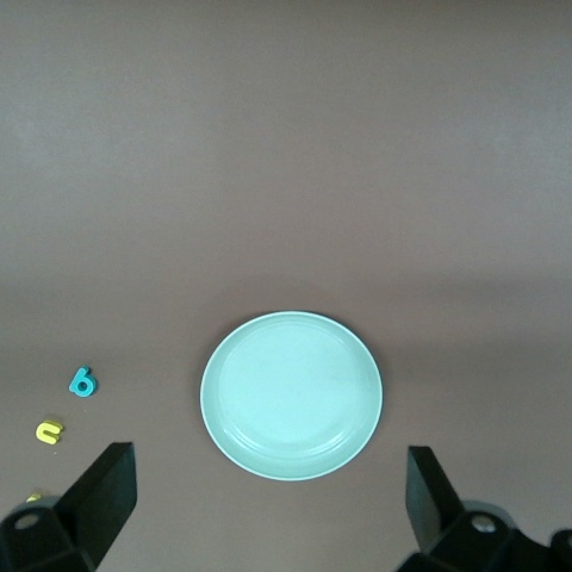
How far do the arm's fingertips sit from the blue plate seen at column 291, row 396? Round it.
0.36 m
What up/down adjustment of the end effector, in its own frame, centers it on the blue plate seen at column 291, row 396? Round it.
0.10 m down
